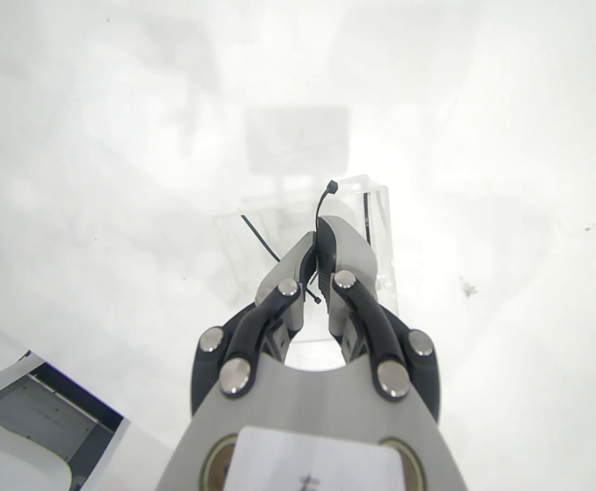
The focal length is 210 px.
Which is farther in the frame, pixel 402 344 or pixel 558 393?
pixel 558 393

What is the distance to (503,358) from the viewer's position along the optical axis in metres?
0.176

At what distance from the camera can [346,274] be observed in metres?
0.086

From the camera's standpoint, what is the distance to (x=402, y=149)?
0.129 m

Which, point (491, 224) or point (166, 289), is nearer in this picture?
point (491, 224)

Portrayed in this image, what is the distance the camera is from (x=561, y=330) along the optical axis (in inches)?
6.36

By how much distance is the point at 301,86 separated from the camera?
0.404ft

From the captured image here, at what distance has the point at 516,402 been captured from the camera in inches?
7.50

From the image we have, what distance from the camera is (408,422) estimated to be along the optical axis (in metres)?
0.051

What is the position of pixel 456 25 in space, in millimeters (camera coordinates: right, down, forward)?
(73, -107, 108)

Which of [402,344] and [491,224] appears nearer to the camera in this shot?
[402,344]

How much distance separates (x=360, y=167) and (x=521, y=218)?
112 mm

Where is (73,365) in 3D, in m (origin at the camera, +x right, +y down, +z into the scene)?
(-0.272, 0.152, 0.231)

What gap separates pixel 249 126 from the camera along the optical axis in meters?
0.133

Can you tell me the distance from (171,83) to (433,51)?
15.4 cm

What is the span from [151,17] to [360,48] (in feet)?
0.395

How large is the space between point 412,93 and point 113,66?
182mm
